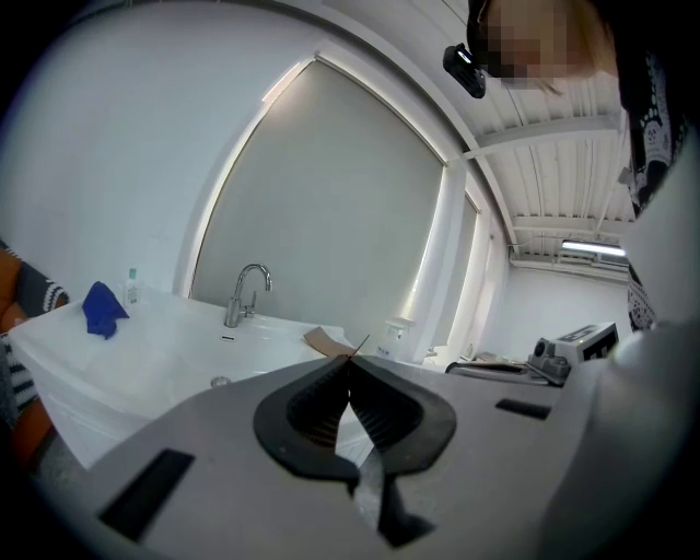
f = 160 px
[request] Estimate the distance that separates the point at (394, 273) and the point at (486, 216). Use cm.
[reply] Approximately 214.0 cm.
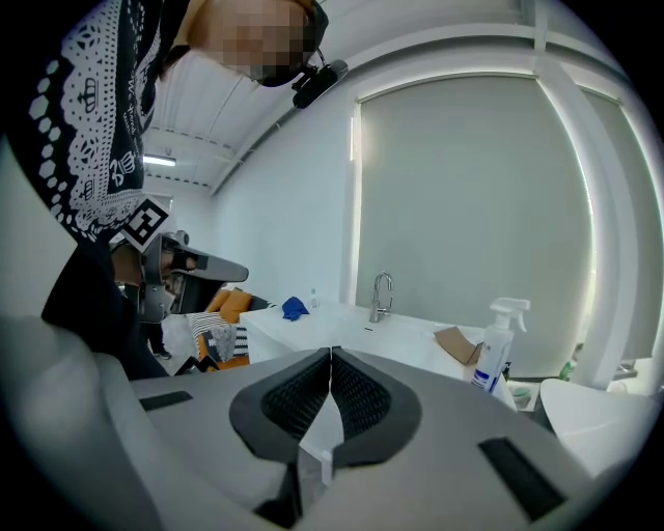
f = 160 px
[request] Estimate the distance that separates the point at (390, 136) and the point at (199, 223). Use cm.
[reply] Approximately 423.9 cm.
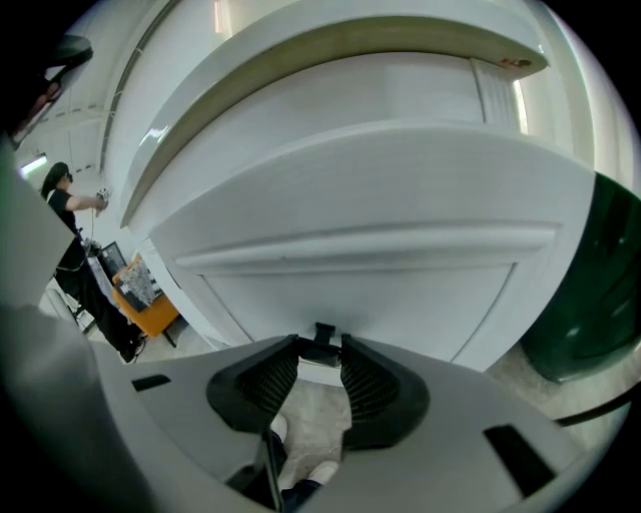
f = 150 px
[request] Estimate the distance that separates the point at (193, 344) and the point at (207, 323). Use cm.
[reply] Approximately 52.0 cm.
